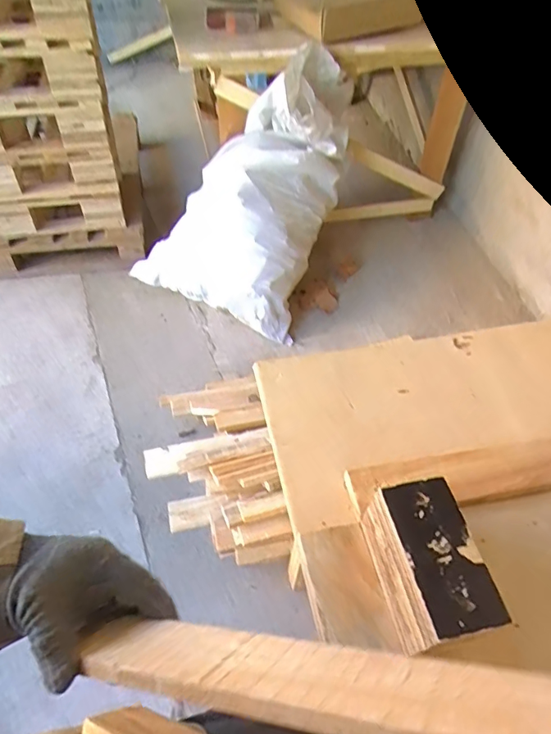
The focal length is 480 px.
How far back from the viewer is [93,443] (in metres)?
1.205

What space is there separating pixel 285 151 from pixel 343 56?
315 mm

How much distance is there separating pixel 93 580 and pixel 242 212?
1.140m

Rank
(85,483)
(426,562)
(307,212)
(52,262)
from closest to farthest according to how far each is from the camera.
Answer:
(426,562) < (85,483) < (307,212) < (52,262)

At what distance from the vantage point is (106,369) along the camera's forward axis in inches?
55.51

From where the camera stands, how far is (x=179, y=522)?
0.970 m

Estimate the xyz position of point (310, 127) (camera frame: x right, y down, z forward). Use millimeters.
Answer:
(98, -676, 1353)

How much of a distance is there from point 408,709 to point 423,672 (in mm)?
31

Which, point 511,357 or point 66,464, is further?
point 66,464

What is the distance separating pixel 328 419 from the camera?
55.4cm

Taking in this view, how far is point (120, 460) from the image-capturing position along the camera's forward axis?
1179 millimetres

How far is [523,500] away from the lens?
487 millimetres

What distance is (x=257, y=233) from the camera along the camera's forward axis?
1330 millimetres

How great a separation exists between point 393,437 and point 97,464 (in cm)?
85.6

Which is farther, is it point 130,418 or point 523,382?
point 130,418

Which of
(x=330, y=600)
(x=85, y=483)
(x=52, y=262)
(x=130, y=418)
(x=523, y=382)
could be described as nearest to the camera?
(x=330, y=600)

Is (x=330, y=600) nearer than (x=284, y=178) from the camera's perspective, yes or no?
Yes

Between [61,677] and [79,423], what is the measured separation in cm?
98.4

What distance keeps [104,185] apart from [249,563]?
131.1 cm

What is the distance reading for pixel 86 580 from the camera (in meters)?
0.365

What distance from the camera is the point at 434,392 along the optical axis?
582 millimetres

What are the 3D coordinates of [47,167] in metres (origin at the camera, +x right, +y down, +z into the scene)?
(-0.781, -0.685, 1.647)

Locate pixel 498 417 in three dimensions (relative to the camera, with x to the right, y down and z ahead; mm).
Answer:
(266, 60, 571)
